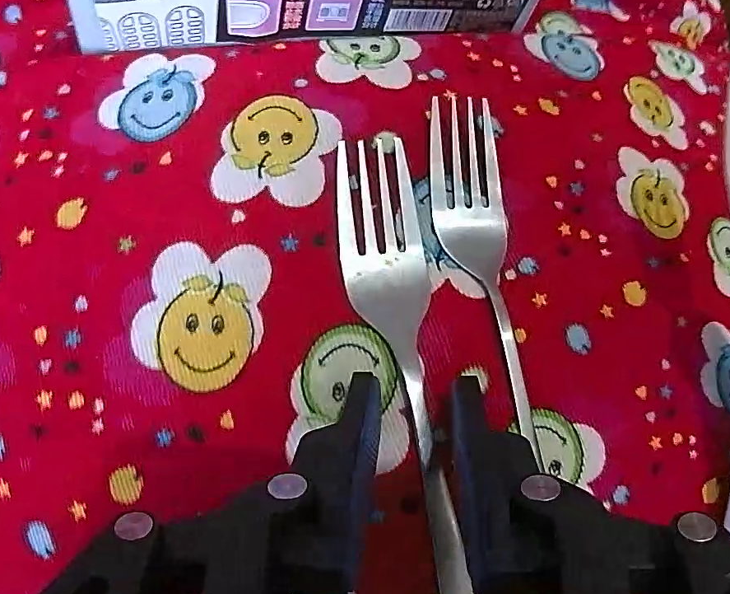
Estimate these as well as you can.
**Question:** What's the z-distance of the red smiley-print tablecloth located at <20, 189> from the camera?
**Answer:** 12.5 centimeters

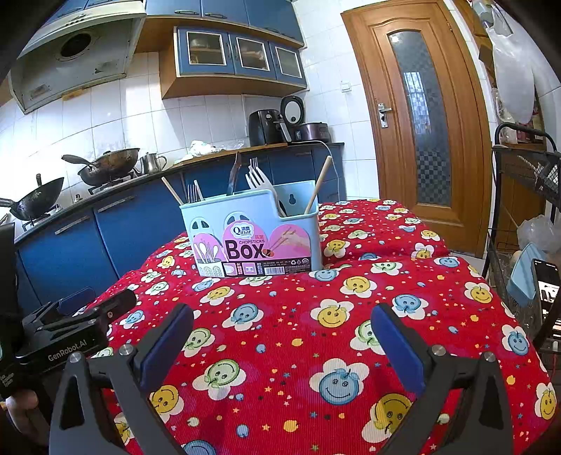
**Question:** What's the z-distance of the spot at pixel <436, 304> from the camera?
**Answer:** 15.8 centimeters

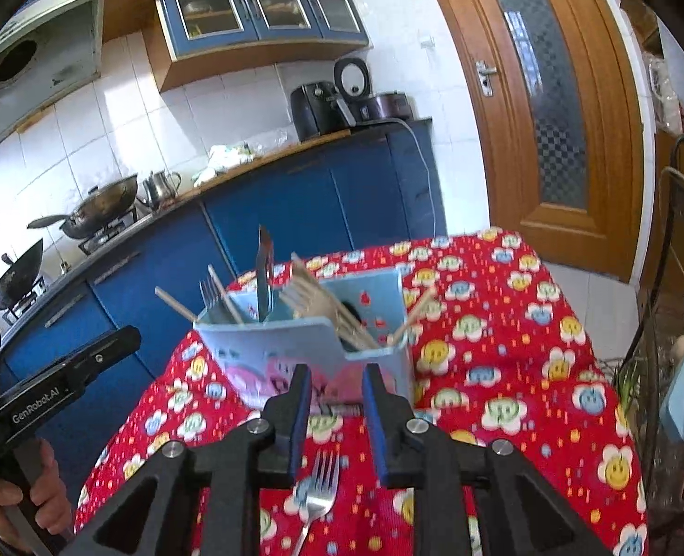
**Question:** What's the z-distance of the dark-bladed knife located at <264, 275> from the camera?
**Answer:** 24.2 centimeters

